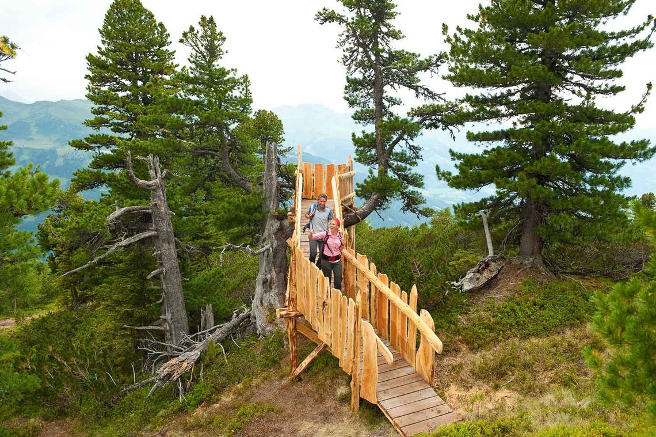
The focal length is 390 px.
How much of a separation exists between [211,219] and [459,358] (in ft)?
28.6

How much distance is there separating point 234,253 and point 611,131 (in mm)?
20060

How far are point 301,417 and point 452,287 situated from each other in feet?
18.9

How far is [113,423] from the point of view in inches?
400

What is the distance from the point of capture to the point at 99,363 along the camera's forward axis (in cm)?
1227

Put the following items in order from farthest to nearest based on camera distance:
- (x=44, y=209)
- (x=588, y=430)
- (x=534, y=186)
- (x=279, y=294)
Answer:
(x=279, y=294)
(x=534, y=186)
(x=44, y=209)
(x=588, y=430)

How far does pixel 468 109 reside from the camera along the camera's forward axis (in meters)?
11.5

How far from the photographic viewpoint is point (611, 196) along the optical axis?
983 centimetres

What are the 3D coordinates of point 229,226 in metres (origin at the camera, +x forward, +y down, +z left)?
(12.80, 0.27, 3.25)

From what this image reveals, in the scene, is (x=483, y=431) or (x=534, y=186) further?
(x=534, y=186)

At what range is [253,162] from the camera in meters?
18.7

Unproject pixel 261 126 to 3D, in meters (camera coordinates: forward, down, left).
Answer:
(22.14, -5.22, 3.79)

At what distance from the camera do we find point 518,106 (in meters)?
10.2

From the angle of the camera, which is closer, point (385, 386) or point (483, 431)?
point (483, 431)

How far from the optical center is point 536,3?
10.5 m

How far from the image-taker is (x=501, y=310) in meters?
9.97

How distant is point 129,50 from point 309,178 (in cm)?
1074

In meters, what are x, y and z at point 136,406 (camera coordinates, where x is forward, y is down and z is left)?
(10.57, 5.11, 5.21)

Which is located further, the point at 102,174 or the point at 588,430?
the point at 102,174

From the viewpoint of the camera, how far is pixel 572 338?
8.58 m

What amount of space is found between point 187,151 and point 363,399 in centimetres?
1078

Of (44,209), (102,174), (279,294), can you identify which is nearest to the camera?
(44,209)

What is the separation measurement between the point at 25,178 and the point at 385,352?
26.1 ft
